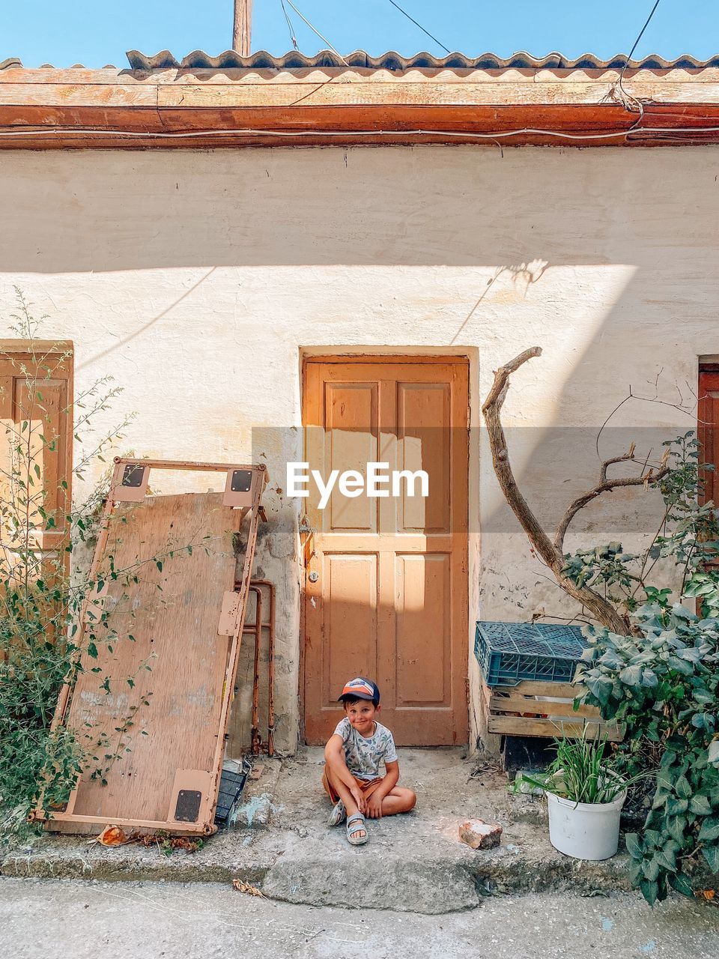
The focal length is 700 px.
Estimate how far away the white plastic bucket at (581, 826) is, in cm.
298.2
